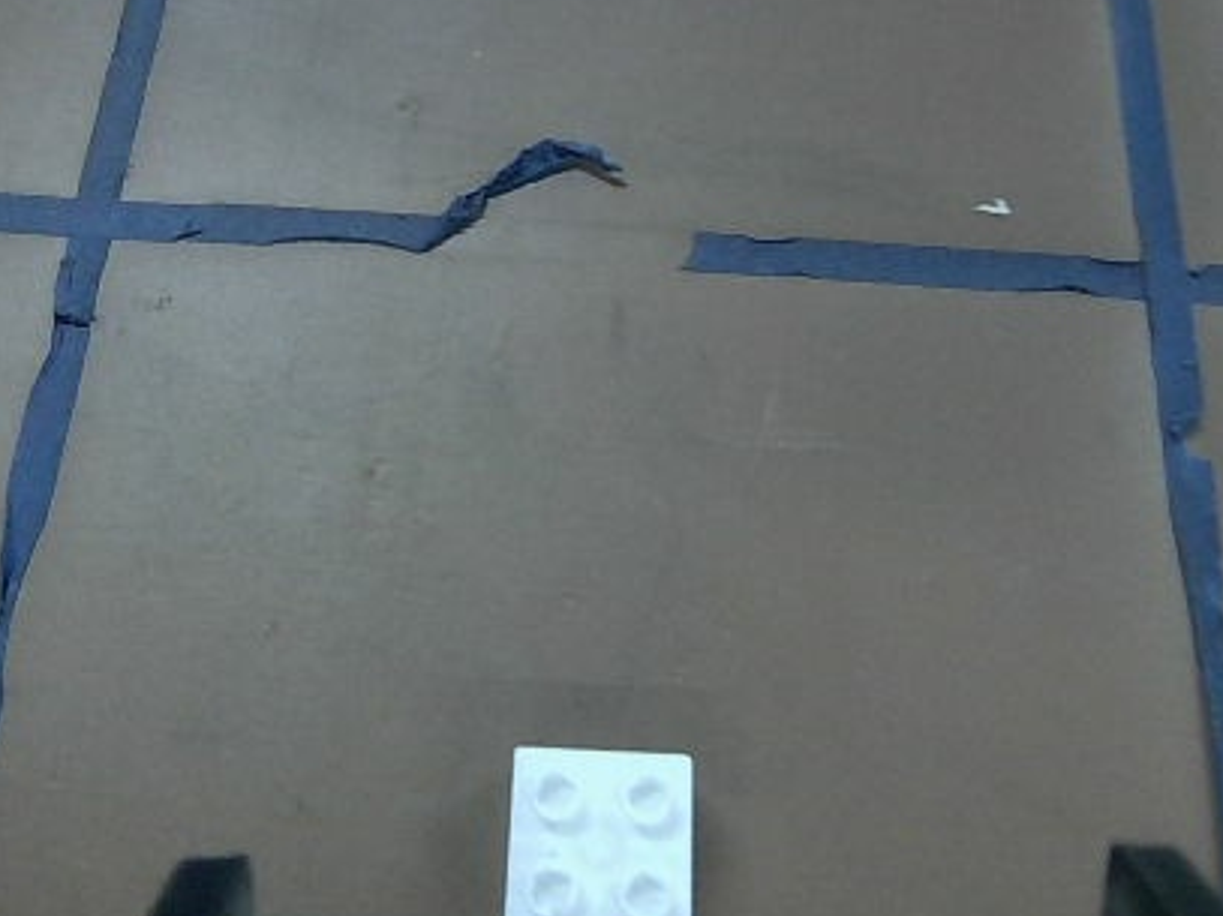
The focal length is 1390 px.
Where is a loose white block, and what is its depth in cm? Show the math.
Pixel: (602, 845)
Opposite edges: (508, 845), (694, 855)
Apparent size = √((694 - 508)² + (855 - 845)²) = 186 px
Actual size ≈ 3.2 cm
Depth = focal length × actual size / apparent size = 1390 × 3.2 / 186 = 23.9 cm
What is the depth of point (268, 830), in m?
0.26
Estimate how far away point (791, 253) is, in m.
0.31
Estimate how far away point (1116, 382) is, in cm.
29.4
